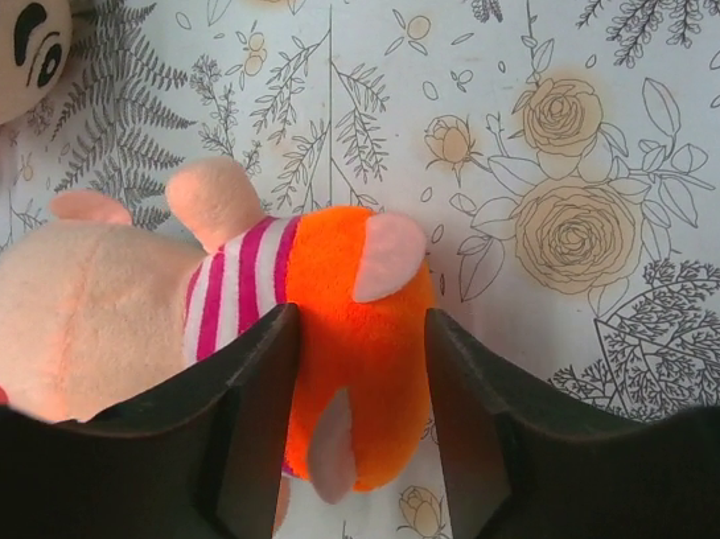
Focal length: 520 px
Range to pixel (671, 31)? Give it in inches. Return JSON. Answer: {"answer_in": 6.4}
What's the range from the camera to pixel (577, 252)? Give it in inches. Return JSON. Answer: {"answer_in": 6.9}
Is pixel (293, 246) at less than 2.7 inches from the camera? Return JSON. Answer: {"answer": false}
